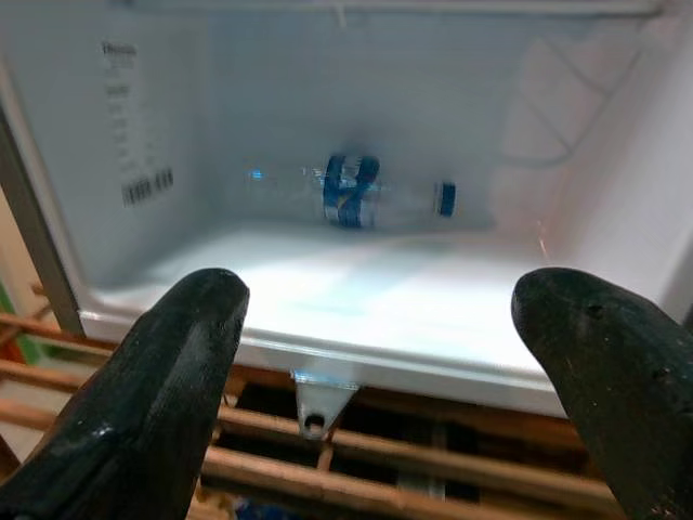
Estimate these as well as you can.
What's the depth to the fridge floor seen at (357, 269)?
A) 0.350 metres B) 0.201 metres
A
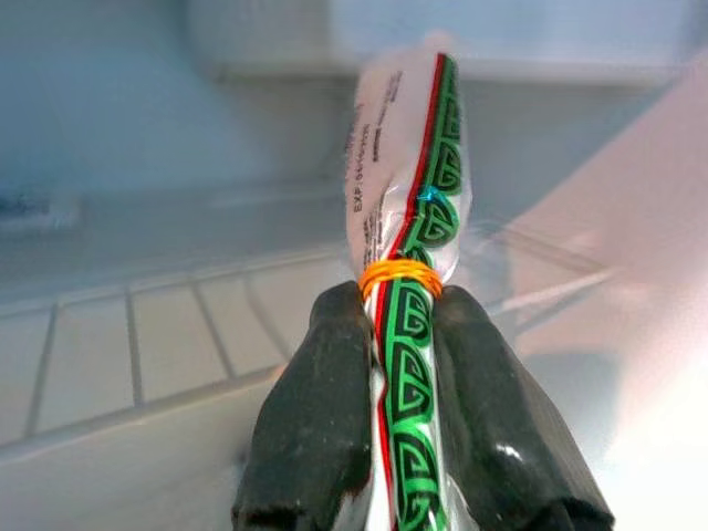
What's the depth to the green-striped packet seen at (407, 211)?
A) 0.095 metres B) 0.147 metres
A
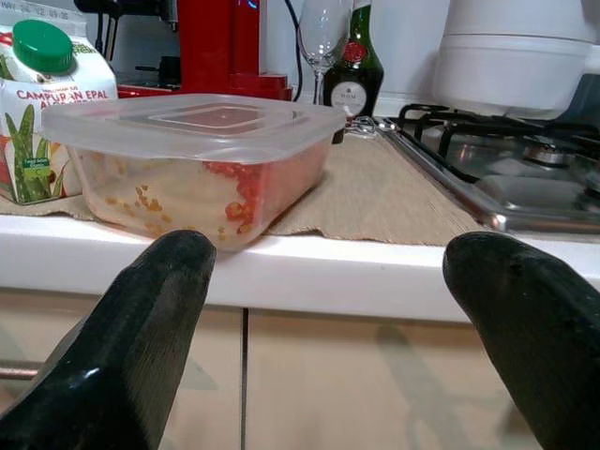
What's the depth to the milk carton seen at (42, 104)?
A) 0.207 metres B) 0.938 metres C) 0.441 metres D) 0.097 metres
A
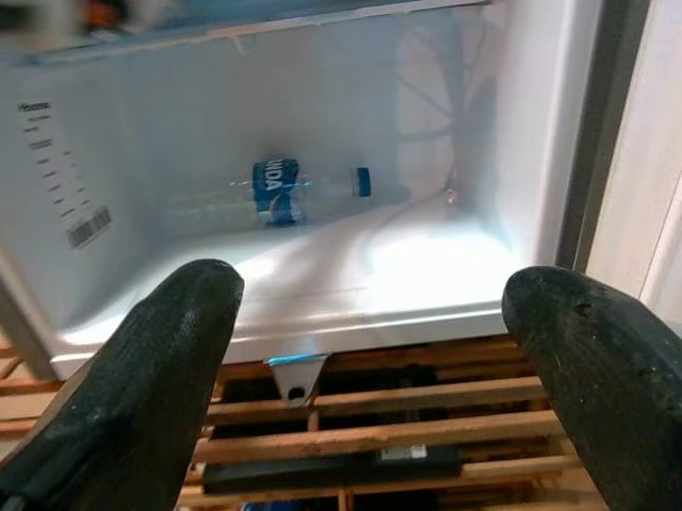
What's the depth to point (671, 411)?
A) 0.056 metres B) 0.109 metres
A
